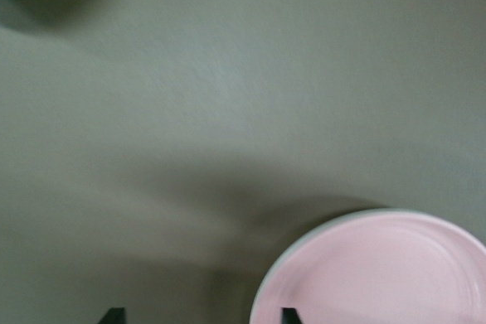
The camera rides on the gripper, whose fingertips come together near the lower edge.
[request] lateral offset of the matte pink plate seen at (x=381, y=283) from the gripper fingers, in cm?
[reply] Right 13.9 cm.
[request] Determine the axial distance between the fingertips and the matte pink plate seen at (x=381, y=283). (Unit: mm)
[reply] Approximately 95 mm.
